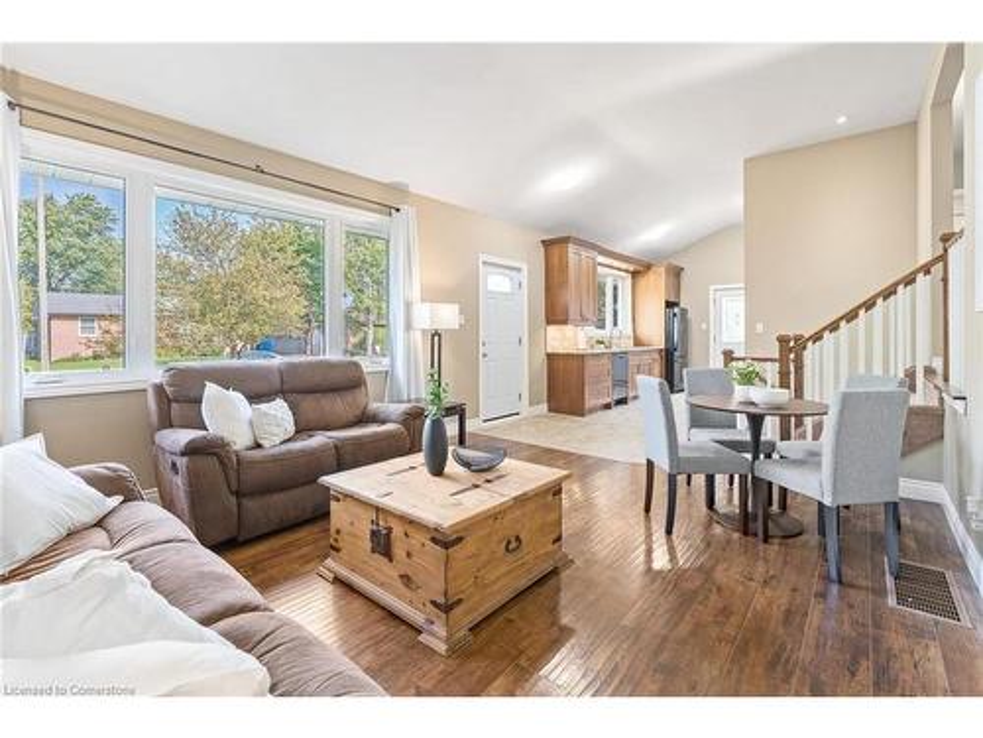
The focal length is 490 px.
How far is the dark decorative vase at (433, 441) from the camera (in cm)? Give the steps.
Edges: (435, 413), (435, 476)
Physical size ≈ 29.9 cm
Apparent size = 476 − 413 = 63 px
Depth = focal length × physical size / apparent size = 490 × 29.9 / 63 = 232.6 cm
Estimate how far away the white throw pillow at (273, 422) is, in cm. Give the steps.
Edges: (268, 401), (279, 445)
Physical size ≈ 29.1 cm
Apparent size = √((279 − 268)² + (445 − 401)²) = 45 px
Depth = focal length × physical size / apparent size = 490 × 29.1 / 45 = 316.9 cm
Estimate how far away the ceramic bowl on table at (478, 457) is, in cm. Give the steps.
Edges: (451, 454), (505, 457)
Physical size ≈ 26.8 cm
Apparent size = √((505 − 451)² + (457 − 454)²) = 54 px
Depth = focal length × physical size / apparent size = 490 × 26.8 / 54 = 243.2 cm
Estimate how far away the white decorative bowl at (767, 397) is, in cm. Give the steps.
Edges: (749, 396), (790, 398)
Physical size ≈ 23.0 cm
Apparent size = √((790 − 749)² + (398 − 396)²) = 41 px
Depth = focal length × physical size / apparent size = 490 × 23.0 / 41 = 274.9 cm
